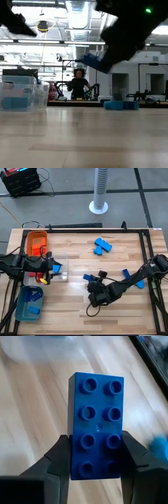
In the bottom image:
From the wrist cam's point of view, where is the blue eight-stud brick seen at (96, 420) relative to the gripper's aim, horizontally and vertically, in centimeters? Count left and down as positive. (-0.5, -2.1)
